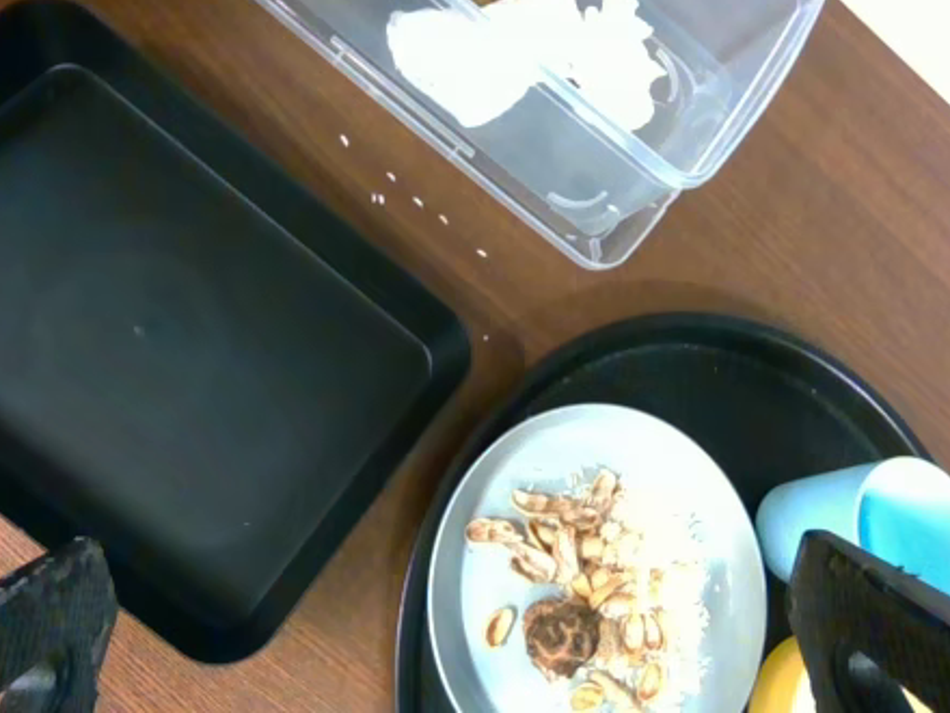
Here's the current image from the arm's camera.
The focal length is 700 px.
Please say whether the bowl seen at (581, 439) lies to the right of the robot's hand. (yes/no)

Yes

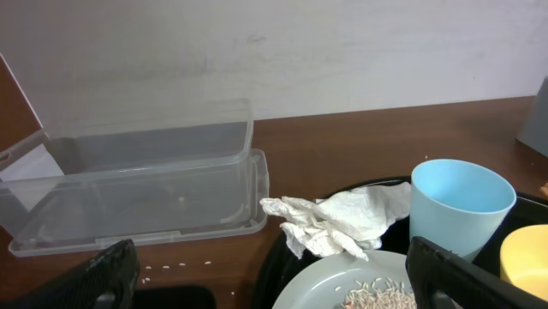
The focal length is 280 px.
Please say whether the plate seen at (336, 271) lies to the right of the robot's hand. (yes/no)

Yes

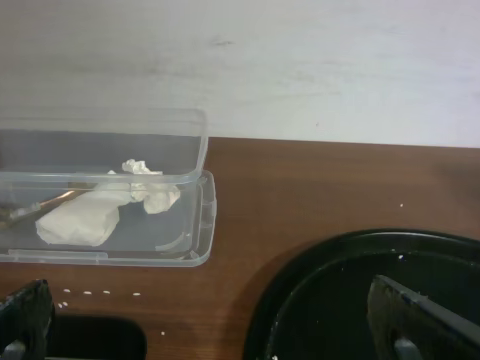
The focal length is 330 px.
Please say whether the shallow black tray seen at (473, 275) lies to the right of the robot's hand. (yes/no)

Yes

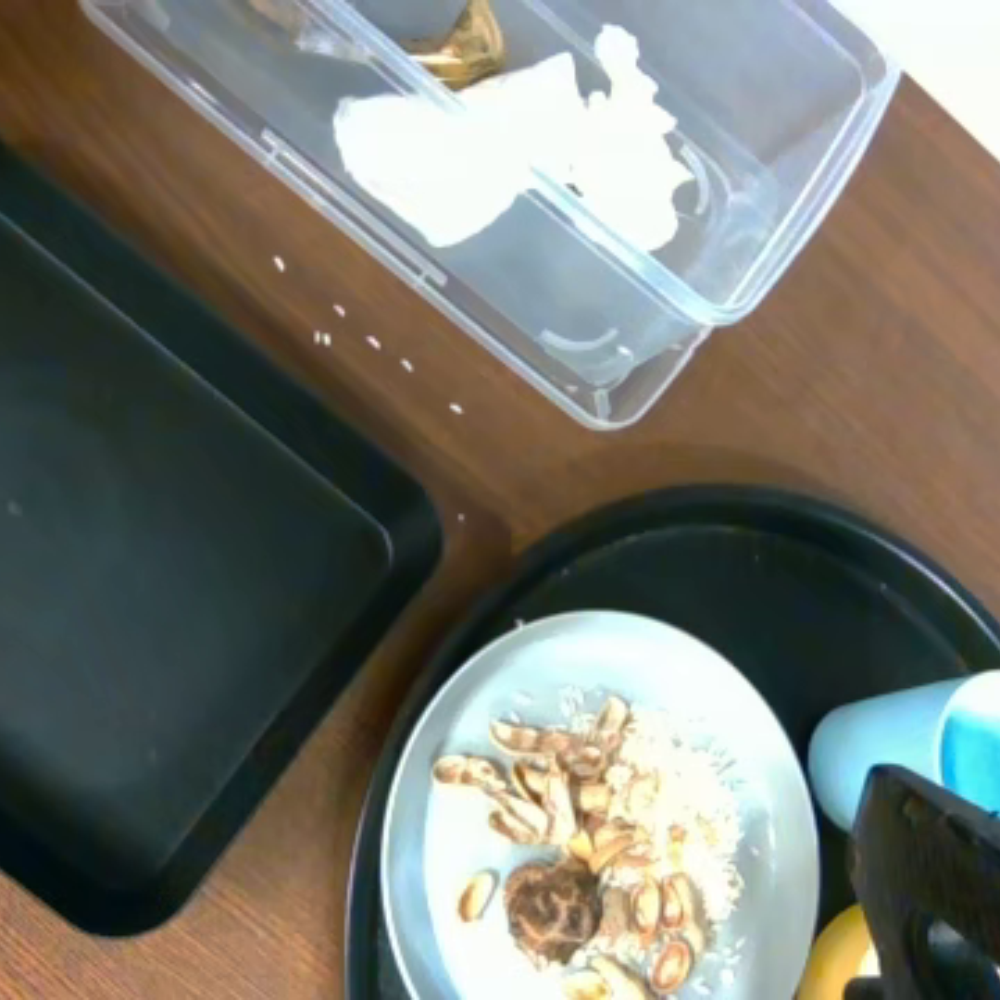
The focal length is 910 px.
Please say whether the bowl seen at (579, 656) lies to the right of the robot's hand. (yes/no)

Yes

